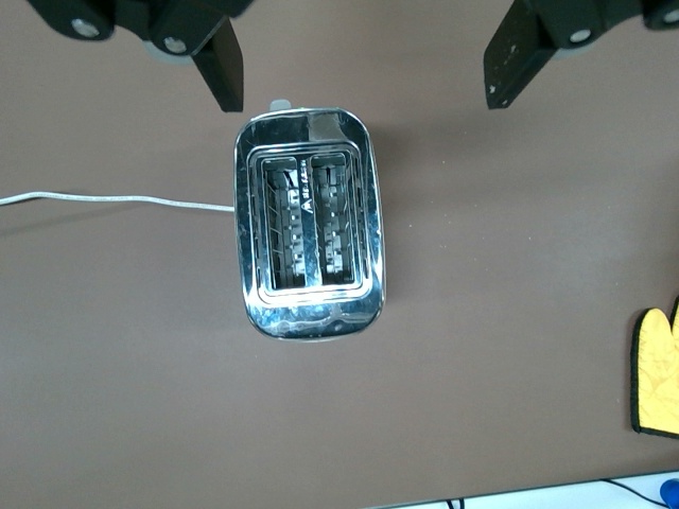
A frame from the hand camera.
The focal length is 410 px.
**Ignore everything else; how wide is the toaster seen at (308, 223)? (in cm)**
15.4 cm

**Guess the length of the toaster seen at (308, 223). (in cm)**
24.6 cm

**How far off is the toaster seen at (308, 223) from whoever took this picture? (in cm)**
43.5 cm

